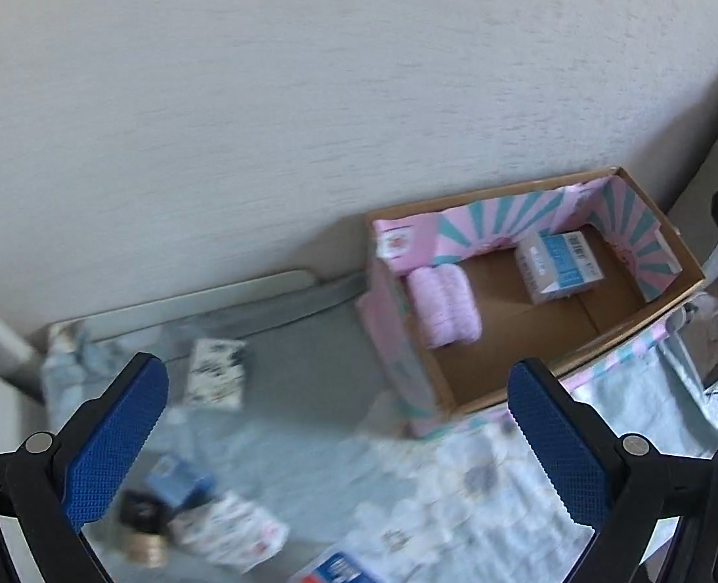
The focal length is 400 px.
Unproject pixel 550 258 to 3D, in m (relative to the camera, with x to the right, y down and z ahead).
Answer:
(0.207, -0.032, 0.400)

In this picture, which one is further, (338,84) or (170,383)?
(170,383)

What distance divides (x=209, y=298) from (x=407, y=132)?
245 mm

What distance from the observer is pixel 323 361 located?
39.0 cm

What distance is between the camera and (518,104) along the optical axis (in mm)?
268

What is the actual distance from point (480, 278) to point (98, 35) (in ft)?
1.320

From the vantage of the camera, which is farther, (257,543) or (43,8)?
(257,543)

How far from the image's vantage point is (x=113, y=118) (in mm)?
200

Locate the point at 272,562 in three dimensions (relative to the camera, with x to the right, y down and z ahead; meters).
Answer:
(-0.070, 0.236, 0.285)

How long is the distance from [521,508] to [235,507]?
0.251m

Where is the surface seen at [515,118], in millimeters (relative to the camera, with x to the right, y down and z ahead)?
(126, -134, 281)

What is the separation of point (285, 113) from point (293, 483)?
0.980ft

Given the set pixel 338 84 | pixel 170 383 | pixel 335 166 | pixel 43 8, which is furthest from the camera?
pixel 170 383

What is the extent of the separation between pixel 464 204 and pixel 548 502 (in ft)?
0.964

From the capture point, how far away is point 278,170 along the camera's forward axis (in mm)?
272

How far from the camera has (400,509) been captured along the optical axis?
0.318 metres

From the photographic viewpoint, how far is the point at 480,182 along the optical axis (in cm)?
33.9

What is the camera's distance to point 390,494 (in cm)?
32.5

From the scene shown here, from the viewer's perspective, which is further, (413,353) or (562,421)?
(413,353)

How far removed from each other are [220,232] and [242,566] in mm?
280

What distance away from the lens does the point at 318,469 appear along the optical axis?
33.5 cm

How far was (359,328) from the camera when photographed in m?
0.409

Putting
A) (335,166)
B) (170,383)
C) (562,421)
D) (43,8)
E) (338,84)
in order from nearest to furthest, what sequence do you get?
(562,421), (43,8), (338,84), (335,166), (170,383)
